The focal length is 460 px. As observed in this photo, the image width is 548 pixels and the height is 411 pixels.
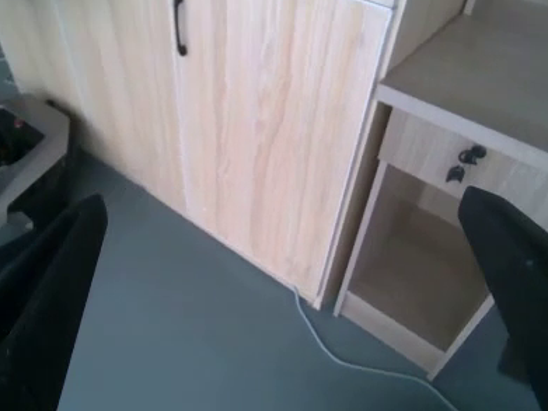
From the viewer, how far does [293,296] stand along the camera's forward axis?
106.4 centimetres

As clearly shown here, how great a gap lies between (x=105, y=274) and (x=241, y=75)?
58.5 centimetres

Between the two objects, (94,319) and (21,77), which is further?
(21,77)

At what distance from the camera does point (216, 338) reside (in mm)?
982

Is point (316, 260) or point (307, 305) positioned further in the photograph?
point (307, 305)

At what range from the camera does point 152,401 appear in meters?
0.883

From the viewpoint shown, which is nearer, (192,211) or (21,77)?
(192,211)

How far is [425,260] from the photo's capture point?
1042 millimetres

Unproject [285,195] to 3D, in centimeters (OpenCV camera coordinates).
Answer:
(1.8, -1.6, 87.2)

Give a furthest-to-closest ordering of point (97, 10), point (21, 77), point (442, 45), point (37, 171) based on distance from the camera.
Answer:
1. point (21, 77)
2. point (37, 171)
3. point (97, 10)
4. point (442, 45)

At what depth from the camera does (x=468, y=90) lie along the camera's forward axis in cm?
65.0

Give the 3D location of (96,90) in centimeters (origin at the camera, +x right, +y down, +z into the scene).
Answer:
(-41.5, -26.5, 105.1)

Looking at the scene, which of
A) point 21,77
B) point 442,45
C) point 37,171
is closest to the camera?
point 442,45

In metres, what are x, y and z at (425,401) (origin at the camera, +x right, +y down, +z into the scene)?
(0.302, 0.396, 0.937)

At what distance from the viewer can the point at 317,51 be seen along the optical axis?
0.671m

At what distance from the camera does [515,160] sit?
0.607m

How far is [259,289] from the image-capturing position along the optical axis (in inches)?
42.01

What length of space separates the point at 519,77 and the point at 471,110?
12.1 cm

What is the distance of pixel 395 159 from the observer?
70.8 cm

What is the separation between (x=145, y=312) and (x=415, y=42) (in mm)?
750

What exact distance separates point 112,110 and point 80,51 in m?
0.141

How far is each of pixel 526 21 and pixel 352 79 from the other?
0.341 m

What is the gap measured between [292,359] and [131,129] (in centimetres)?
63.0
